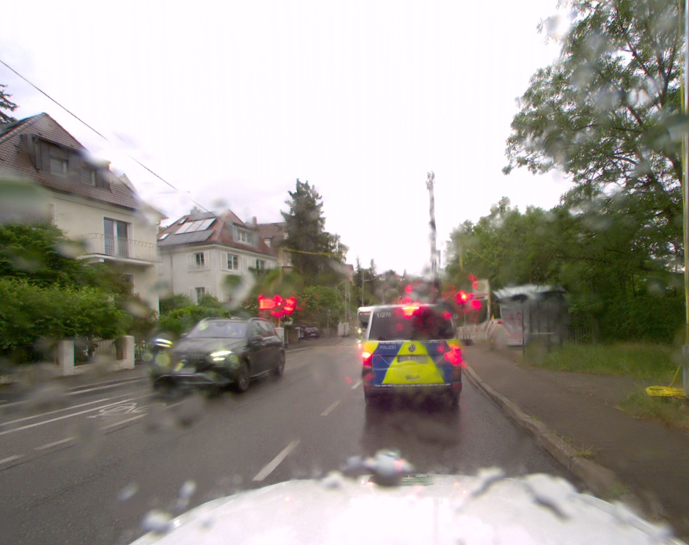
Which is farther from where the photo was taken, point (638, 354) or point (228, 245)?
point (228, 245)

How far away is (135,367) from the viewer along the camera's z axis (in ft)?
52.6

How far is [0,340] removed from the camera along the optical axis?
11.2 meters

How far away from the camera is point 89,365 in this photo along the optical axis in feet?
44.1

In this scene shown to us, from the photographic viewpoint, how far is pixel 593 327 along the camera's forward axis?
1782cm

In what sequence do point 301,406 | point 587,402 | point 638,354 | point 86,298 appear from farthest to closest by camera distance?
1. point 86,298
2. point 638,354
3. point 301,406
4. point 587,402

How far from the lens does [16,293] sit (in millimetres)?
11665

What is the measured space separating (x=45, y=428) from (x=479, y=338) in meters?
20.7

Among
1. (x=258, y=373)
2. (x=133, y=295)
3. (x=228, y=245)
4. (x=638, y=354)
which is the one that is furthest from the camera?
(x=228, y=245)

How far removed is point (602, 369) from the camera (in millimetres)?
9509

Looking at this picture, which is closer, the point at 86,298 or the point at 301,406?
the point at 301,406

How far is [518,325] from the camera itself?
17.9 metres

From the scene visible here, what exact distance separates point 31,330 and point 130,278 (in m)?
13.6

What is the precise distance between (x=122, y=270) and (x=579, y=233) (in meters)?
23.3

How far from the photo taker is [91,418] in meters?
7.02

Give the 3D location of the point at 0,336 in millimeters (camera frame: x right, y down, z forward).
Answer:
(-8498, 1686, 11059)

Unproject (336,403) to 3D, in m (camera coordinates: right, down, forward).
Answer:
(-0.13, 2.58, 7.74)

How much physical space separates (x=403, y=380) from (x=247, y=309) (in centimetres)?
3040

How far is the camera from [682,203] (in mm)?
4931

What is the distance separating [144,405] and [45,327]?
6.22 meters

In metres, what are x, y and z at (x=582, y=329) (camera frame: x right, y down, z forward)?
(13.39, 3.08, 20.51)

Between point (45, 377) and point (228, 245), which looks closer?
point (45, 377)

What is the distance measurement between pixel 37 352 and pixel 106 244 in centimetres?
1152
